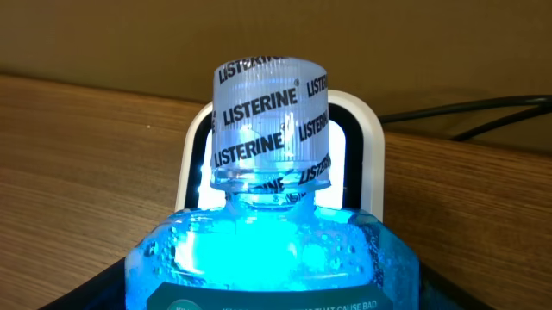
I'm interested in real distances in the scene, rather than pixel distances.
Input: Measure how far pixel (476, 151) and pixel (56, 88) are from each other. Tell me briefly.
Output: The distance is about 40.6 cm.
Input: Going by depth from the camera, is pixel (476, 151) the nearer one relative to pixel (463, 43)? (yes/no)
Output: No
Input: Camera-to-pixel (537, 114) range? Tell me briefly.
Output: 17.6 cm from the camera.
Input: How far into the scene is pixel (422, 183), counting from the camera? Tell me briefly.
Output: It's about 18.9 cm away.
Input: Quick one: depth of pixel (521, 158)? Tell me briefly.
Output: Approximately 18.7 cm.
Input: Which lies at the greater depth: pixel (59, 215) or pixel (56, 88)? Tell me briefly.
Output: It's pixel (56, 88).
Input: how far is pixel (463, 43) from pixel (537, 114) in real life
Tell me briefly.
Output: 7.3 cm or so.
